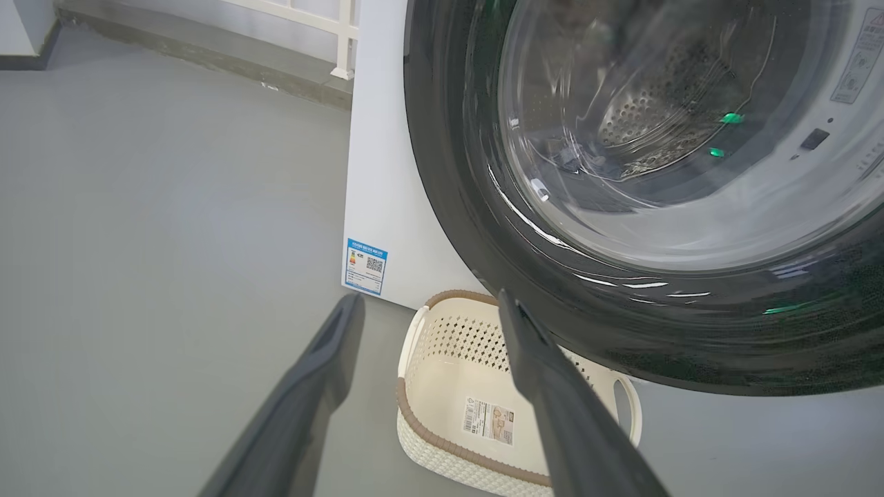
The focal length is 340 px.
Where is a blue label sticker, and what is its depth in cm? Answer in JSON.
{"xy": [367, 257], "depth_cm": 52.7}
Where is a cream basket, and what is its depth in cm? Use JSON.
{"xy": [452, 359], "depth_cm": 54.7}
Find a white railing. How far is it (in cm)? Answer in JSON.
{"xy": [342, 28], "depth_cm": 94.5}
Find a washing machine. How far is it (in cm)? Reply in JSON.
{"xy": [618, 149], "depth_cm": 38.2}
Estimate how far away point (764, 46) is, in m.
0.284
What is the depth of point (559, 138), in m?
0.384
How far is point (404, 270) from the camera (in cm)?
52.6
